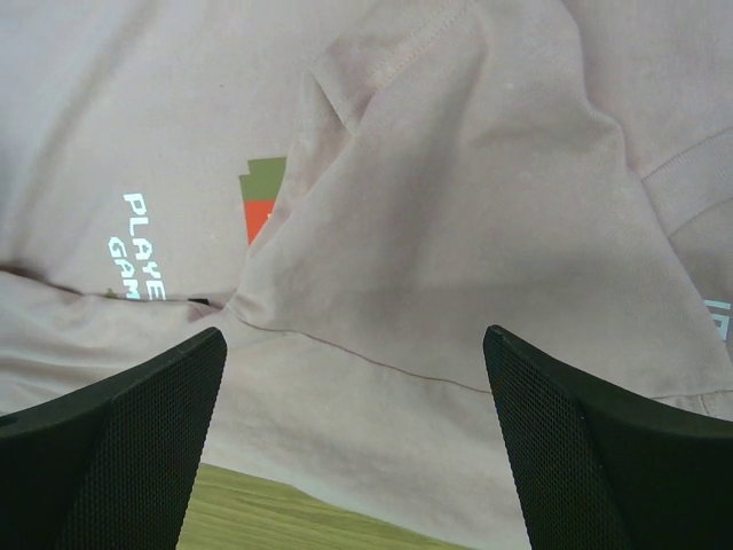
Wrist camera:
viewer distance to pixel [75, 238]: 28.9 cm
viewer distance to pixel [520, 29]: 16.7 cm
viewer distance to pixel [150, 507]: 9.9 cm
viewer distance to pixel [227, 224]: 23.9 cm
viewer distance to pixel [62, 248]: 29.6 cm
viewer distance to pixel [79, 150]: 27.0 cm
